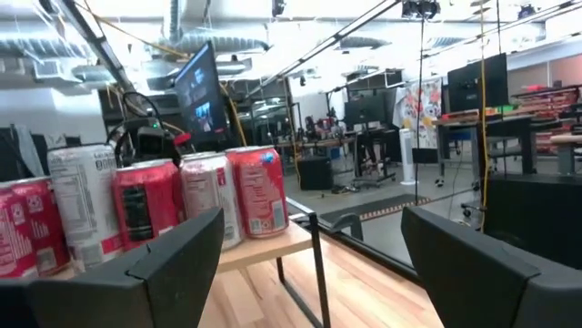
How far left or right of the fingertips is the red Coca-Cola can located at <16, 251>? 279 millimetres to the left
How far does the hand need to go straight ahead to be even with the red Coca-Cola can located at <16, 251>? 143 millimetres
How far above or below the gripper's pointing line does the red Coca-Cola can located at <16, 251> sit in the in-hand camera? 124 millimetres down
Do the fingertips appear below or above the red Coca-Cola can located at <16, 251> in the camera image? above
